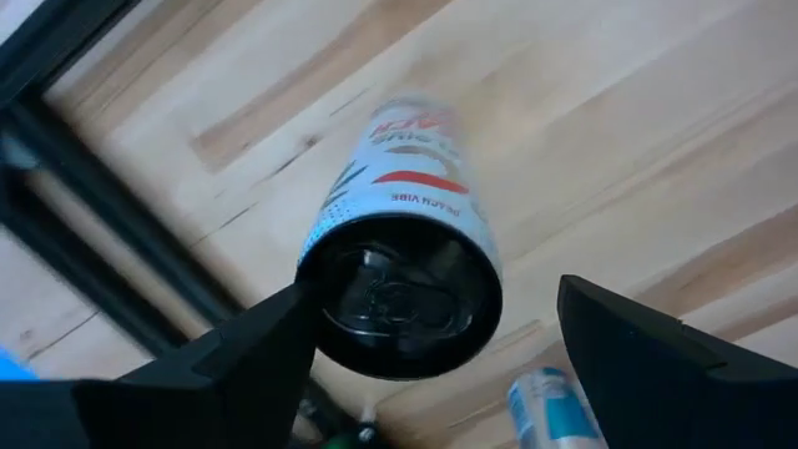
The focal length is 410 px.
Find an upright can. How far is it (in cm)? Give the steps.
Position in the image: (399, 270)
Endpoints: (296, 277), (483, 214)
Span in the image = √((483 − 296)² + (277 − 214)²) = 197 px
True span ≈ 5.2 cm
Distance = focal length × true span ÷ span in the image = 410 × 5.2 ÷ 197 = 10.8 cm
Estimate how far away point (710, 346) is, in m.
0.07
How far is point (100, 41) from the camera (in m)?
0.22
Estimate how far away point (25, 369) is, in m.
0.32
